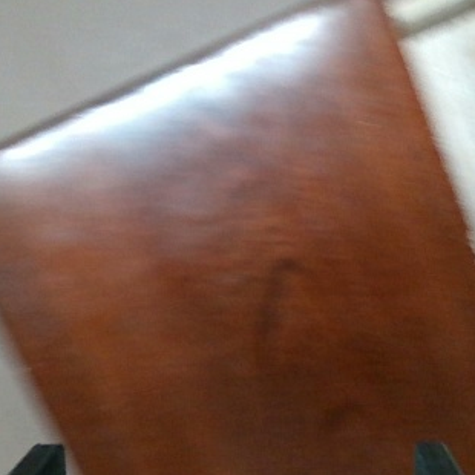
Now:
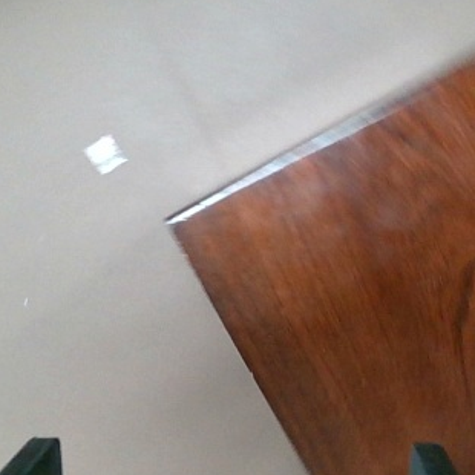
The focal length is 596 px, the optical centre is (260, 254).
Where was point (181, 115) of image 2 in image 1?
[36, 78]
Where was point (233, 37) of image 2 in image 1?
out of view
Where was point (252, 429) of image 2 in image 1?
hidden
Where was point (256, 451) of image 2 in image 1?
hidden
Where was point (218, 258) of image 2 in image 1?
out of view
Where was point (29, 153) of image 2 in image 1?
out of view
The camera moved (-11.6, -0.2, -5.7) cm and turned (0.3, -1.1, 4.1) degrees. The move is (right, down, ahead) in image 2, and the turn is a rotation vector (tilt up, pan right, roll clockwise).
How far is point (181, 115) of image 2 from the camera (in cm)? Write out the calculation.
Same point in image 1: (36, 78)
Lens distortion: small
Corrected for the turn = (36, 78) rotated by (-0.3, 1.1, -4.1) degrees = (38, 99)
Parallax in x = 38 - 181 = -143 px
Pixels from centre = 38 - 260 = -222 px
Depth = (focal length · move right - pixels from centre · move ahead) / parallax = (596 · (-11.6) - (-222) · (-5.7)) / (-143) = (-6913.6 - 1265.4) / (-143) = -8179 / (-143) = 57.2 cm
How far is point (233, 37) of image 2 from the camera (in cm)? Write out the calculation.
Same point in image 1: out of view, so can't triangulate
Depth by eye ≈ 55.1 cm
